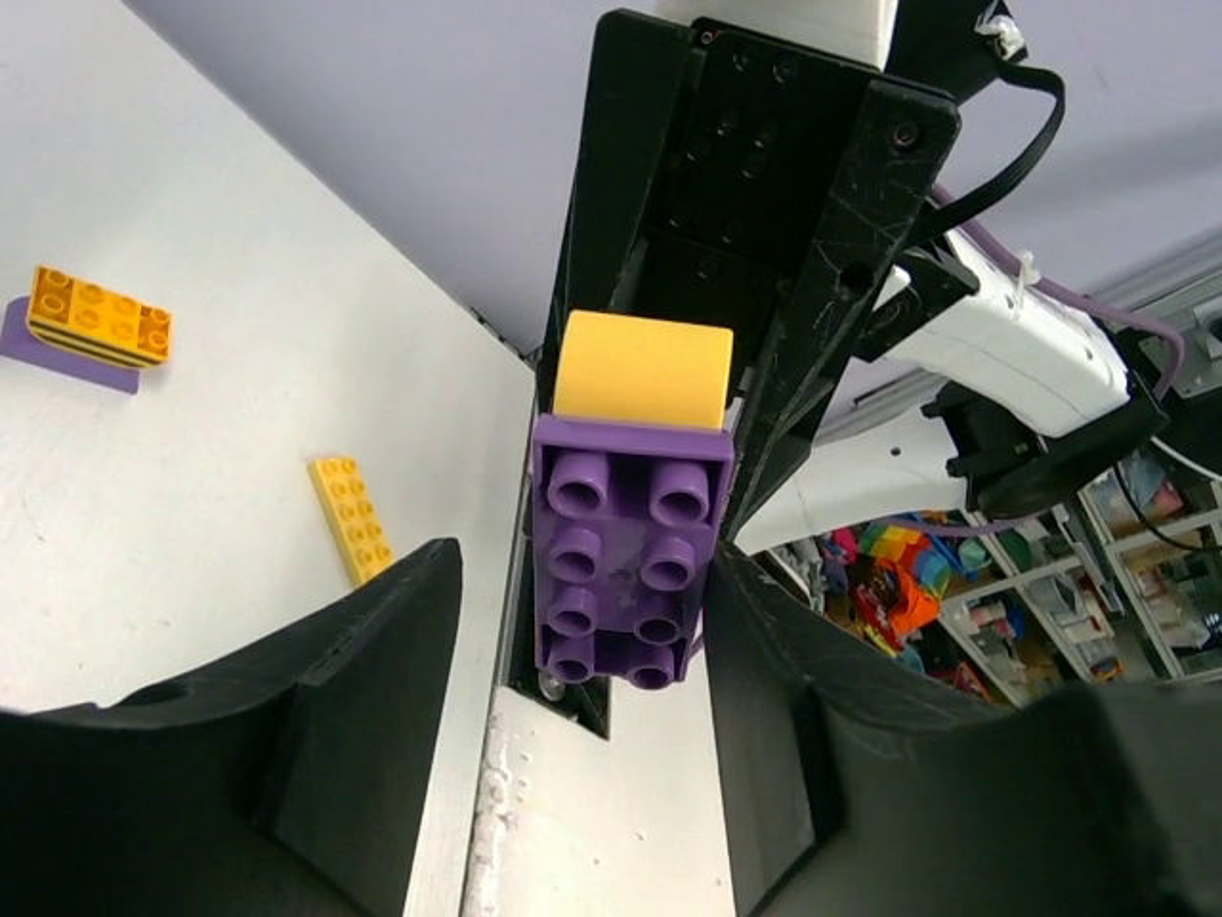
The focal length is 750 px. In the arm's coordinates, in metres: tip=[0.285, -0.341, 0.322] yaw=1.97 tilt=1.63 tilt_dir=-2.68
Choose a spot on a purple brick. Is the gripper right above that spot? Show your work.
Purple brick: pixel (625, 551)
Going straight down, the gripper lands at: (0, 856)
Gap right in the picture ~ -0.006 m (measured parallel to the ground, though from here the point appears right of the landing spot)
Gap up in the picture ~ -0.011 m (measured parallel to the ground, though from here the point appears above the landing spot)
Picture right, in the arm's axes = (cos(yaw), sin(yaw)) = (cos(1.97), sin(1.97)) = (-0.389, 0.921)
Picture up, in the arm's axes = (-sin(yaw), cos(yaw)) = (-0.921, -0.389)
Move = gap right * picture right + gap up * picture up = -0.006 * (-0.389, 0.921) + (-0.011) * (-0.921, -0.389) = (0.012, -0.001) m
New position = tip + move = (0.285, -0.341) + (0.012, -0.001) = (0.297, -0.342) m
Distance to move = sqrt(0.012**2 + (-0.001)**2) = 0.012 m
Lined up (within 0.02 m)? 0.012 < 0.02, so yes
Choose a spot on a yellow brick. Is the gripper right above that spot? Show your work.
Yellow brick: pixel (350, 516)
Going straight down, the gripper lands at: (0, 856)
Gap right in the picture ~ 0.087 m
Gap up in the picture ~ 0.222 m
Picture right, in the arm's axes = (cos(yaw), sin(yaw)) = (cos(1.97), sin(1.97)) = (-0.389, 0.921)
Picture up, in the arm's axes = (-sin(yaw), cos(yaw)) = (-0.921, -0.389)
Move = gap right * picture right + gap up * picture up = 0.087 * (-0.389, 0.921) + 0.222 * (-0.921, -0.389) = (-0.238, -0.006) m
New position = tip + move = (0.285, -0.341) + (-0.238, -0.006) = (0.047, -0.347) m
Distance to move = sqrt((-0.238)**2 + (-0.006)**2) = 0.238 m
Lined up (within 0.02 m)? 0.238 >= 0.02, so no
